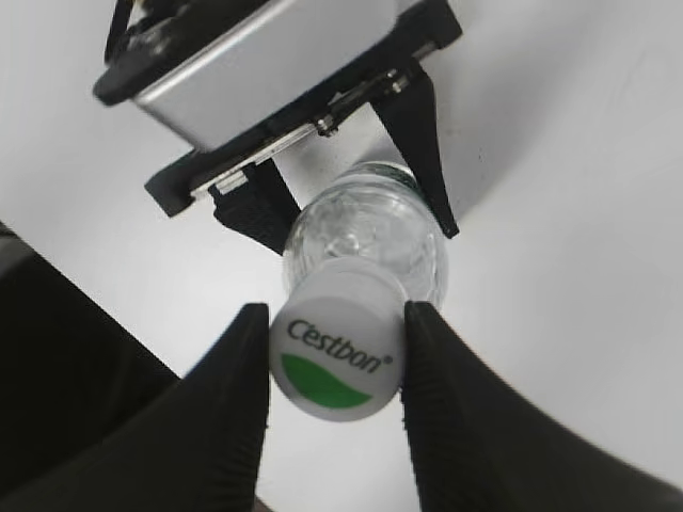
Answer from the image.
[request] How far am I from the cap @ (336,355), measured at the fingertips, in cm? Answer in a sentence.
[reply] Measured at the fingertips, my distance to the cap @ (336,355) is 1.7 centimetres.
